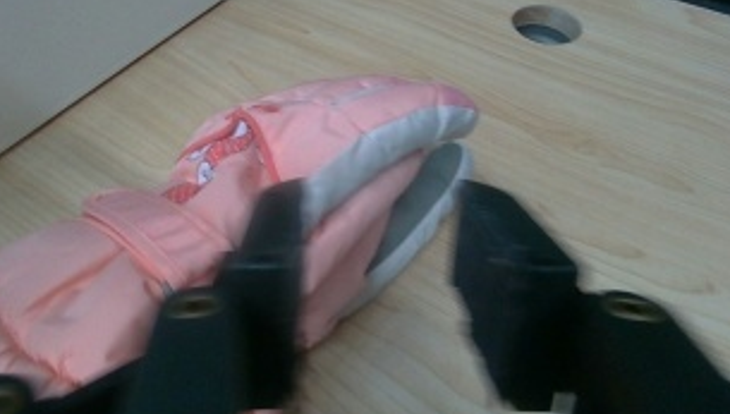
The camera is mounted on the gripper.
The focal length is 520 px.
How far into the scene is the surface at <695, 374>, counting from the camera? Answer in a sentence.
The surface at <695, 374> has a depth from the camera of 6.1 cm.

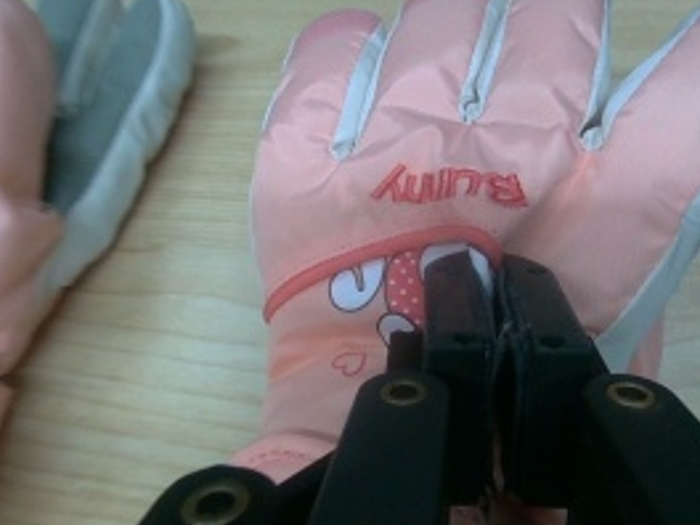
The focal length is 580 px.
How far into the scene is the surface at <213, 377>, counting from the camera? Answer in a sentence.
The surface at <213, 377> has a depth from the camera of 16.7 cm.

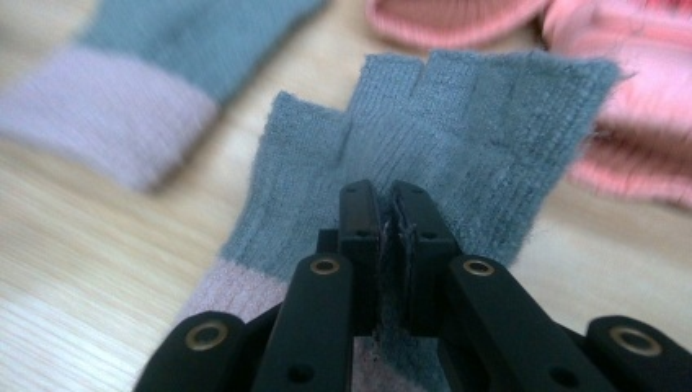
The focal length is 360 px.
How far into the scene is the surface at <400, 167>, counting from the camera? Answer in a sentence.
The surface at <400, 167> has a depth from the camera of 10.2 cm.

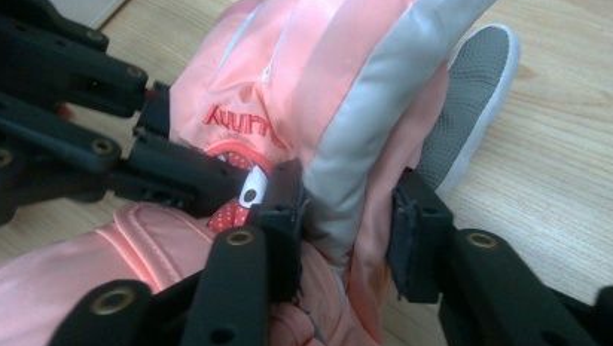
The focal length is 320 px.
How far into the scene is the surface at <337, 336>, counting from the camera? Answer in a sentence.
The surface at <337, 336> has a depth from the camera of 8.4 cm.

